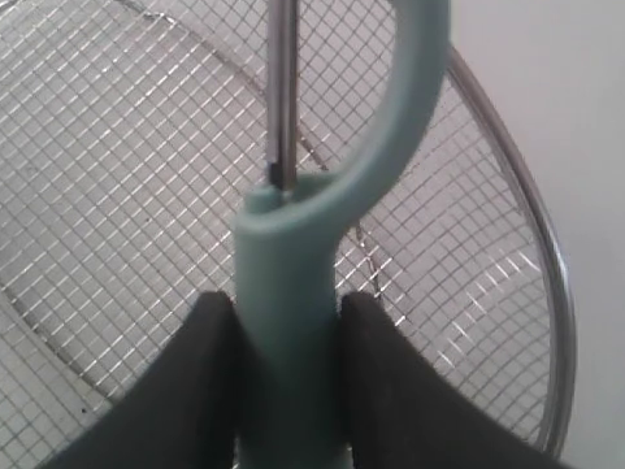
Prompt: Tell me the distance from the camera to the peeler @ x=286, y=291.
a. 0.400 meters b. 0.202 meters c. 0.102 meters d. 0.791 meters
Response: c

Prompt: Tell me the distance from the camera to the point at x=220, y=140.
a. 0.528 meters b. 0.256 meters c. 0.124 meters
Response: b

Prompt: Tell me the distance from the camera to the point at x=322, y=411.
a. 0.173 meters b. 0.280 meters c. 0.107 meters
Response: c

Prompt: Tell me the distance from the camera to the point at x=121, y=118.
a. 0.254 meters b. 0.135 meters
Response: a

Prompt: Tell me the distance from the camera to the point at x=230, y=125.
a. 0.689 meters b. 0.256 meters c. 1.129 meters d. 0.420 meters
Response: b

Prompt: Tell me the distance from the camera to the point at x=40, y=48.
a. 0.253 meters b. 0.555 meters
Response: a

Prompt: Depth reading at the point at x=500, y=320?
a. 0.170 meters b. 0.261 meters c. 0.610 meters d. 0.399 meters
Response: b

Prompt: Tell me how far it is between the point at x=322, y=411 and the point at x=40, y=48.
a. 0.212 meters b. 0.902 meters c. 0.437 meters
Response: a

